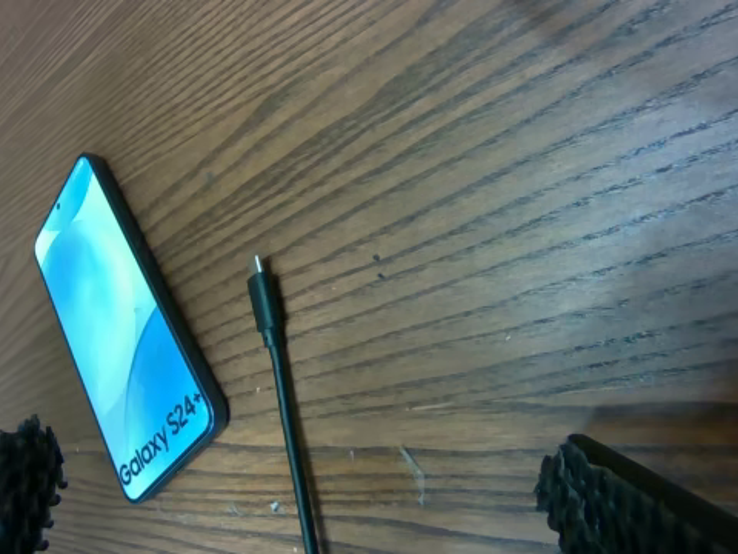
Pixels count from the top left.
1. How much distance separates the camera from the phone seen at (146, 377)?
The z-distance from the camera to the phone is 21.2 centimetres.
2. Is the phone left or right of the gripper, and by how much?
With respect to the gripper tips, the lateral displacement of the phone is 7.2 centimetres left.
